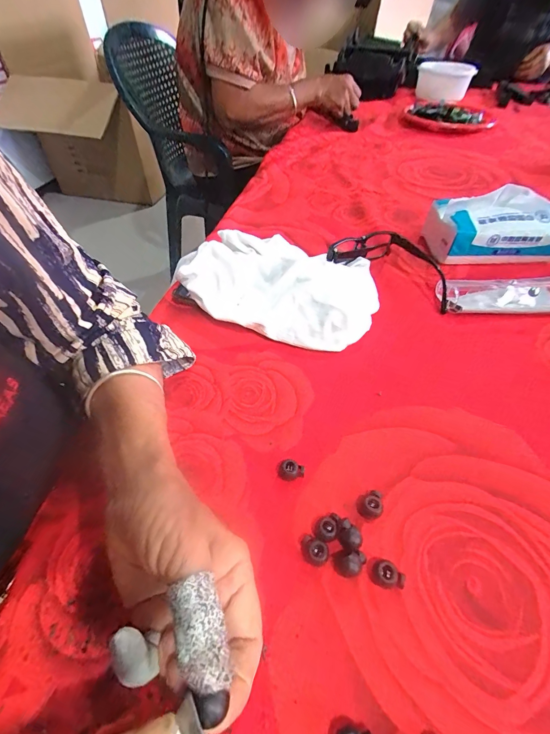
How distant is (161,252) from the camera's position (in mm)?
1409

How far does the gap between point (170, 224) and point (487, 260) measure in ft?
3.056

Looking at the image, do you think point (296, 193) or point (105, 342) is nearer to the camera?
point (105, 342)

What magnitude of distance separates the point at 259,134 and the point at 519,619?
938mm

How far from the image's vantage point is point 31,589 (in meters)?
0.206

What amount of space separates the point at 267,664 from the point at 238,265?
1.203 ft

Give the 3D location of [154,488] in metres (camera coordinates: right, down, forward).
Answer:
(-0.068, 0.068, 0.187)

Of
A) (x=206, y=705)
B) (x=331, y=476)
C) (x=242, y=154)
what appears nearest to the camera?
(x=206, y=705)

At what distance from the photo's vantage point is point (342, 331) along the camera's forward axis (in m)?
0.339

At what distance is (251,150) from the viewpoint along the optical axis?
31.98 inches

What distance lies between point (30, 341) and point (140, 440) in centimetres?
12.1

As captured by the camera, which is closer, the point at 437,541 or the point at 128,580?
the point at 128,580

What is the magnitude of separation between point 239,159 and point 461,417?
0.820m

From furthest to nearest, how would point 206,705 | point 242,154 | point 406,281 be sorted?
point 242,154 > point 406,281 > point 206,705

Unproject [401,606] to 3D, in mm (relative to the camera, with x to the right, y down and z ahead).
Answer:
(78, 147, 204)

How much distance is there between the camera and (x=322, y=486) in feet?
0.830

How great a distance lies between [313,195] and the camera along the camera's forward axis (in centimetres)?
59.1

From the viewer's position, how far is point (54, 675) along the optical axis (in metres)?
0.179

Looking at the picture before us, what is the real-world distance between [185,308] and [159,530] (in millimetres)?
274

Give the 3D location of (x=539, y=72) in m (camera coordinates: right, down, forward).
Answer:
(0.835, -0.931, 1.058)

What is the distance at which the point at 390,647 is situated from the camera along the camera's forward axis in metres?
0.192

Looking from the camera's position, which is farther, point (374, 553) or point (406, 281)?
point (406, 281)

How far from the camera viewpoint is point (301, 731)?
169 millimetres
